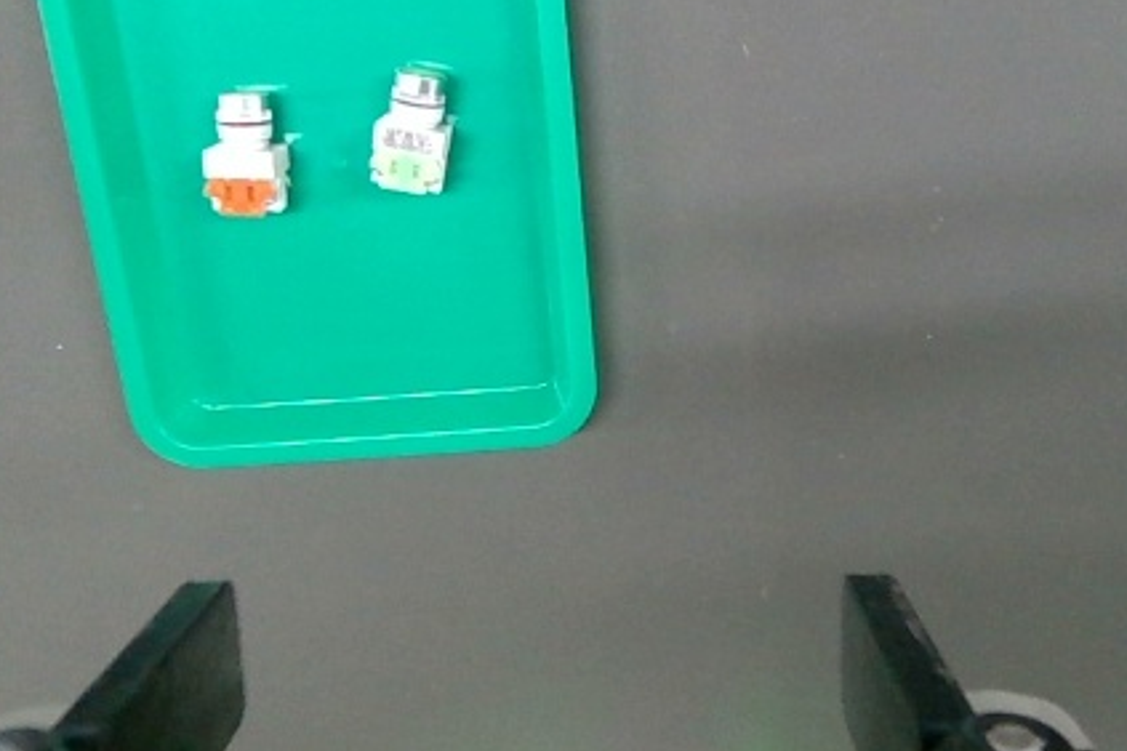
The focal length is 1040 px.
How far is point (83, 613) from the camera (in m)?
0.647
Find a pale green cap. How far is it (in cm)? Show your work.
Pixel: (416, 129)
Endpoints: (411, 70), (411, 193)
Span in the image = 193 - 70 = 123 px
Physical span ≈ 6.3 cm
Depth = focal length · physical span / span in the image = 1040 · 6.3 / 123 = 53.3 cm
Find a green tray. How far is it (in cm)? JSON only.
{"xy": [337, 326], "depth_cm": 59.3}
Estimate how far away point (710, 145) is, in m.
0.564
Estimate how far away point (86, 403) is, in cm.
60.6
